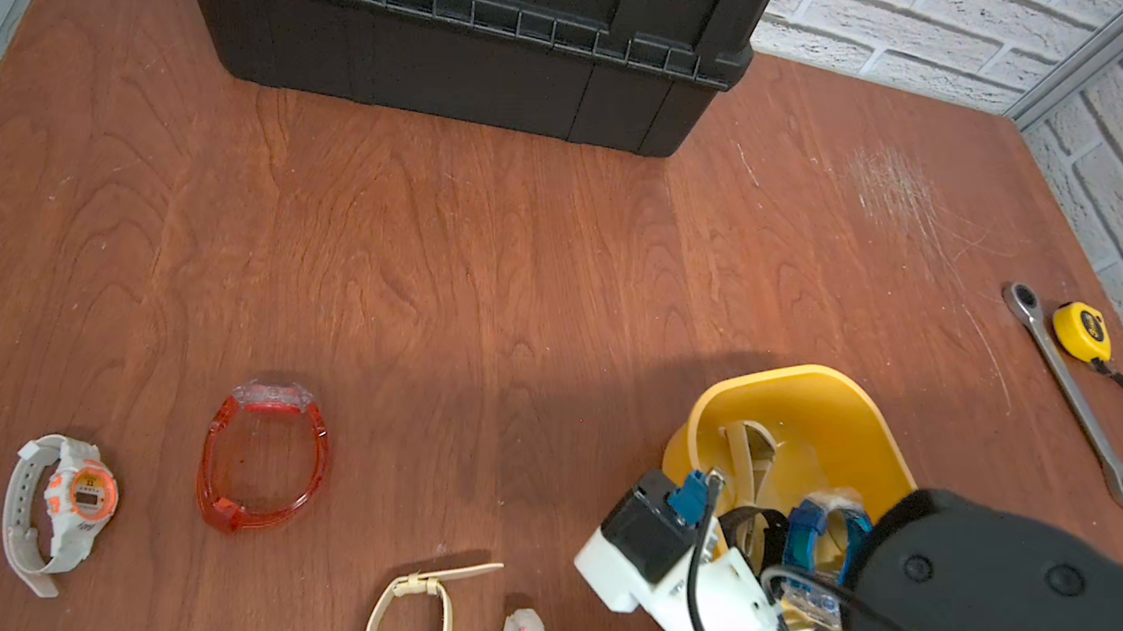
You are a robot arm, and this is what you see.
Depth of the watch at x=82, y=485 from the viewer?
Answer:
In camera coordinates, the watch at x=82, y=485 has a depth of 26.5 cm.
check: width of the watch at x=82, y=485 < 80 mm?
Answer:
Yes
